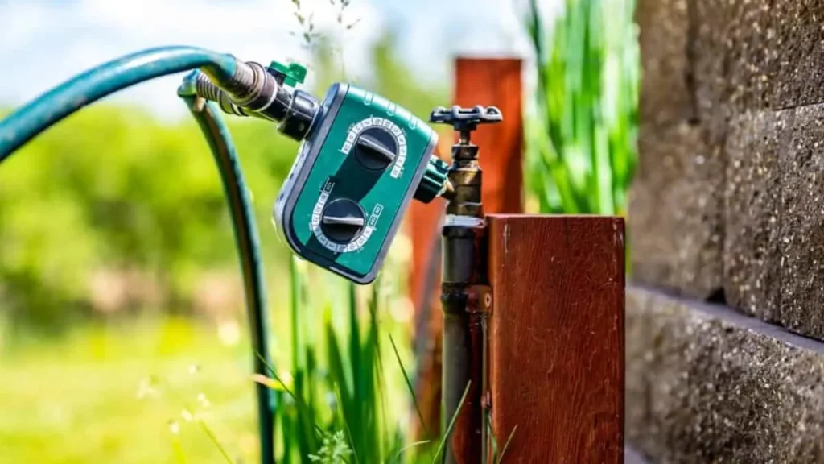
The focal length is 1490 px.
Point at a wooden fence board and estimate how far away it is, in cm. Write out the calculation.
Position in the image: (558, 336)
Edge pixels: (553, 217), (562, 460)
Apparent span = √((562 - 553)² + (460 - 217)²) = 243 px
True span ≈ 16.8 cm
Depth = focal length · true span / apparent span = 1490 · 16.8 / 243 = 103.0 cm
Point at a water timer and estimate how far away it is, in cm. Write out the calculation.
Position in the image: (339, 163)
Edge pixels: (249, 62), (396, 230)
Apparent span = √((396 - 249)² + (230 - 62)²) = 223 px
True span ≈ 15.0 cm
Depth = focal length · true span / apparent span = 1490 · 15.0 / 223 = 100.2 cm
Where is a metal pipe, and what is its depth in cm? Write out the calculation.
Position in the image: (463, 307)
Edge pixels: (463, 134), (463, 463)
Apparent span = 463 - 134 = 329 px
True span ≈ 23.6 cm
Depth = focal length · true span / apparent span = 1490 · 23.6 / 329 = 106.9 cm
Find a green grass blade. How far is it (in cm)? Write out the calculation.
Position in the image: (409, 384)
Edge pixels: (389, 333), (427, 434)
Apparent span = √((427 - 389)² + (434 - 333)²) = 108 px
True span ≈ 7.5 cm
Depth = focal length · true span / apparent span = 1490 · 7.5 / 108 = 103.5 cm
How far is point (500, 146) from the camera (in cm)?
175.3
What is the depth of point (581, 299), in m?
1.04
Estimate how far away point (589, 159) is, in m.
1.65
